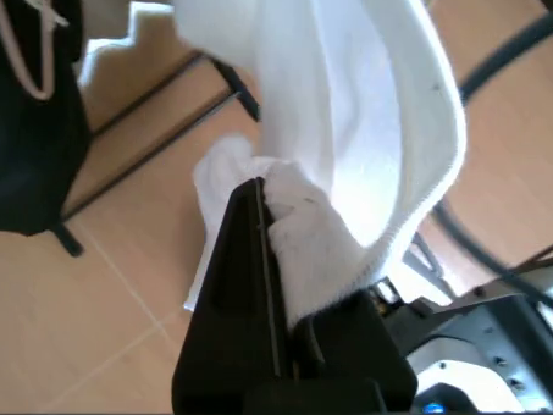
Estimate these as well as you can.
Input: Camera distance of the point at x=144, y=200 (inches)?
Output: Estimated at 50.4 inches.
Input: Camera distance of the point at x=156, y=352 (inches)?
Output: Estimated at 50.6 inches.
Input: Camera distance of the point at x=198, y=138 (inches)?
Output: Estimated at 50.9 inches.
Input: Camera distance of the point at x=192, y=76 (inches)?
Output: Estimated at 50.6 inches.
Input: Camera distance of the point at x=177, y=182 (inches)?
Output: Estimated at 50.8 inches.
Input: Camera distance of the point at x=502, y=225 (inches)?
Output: Estimated at 55.2 inches.
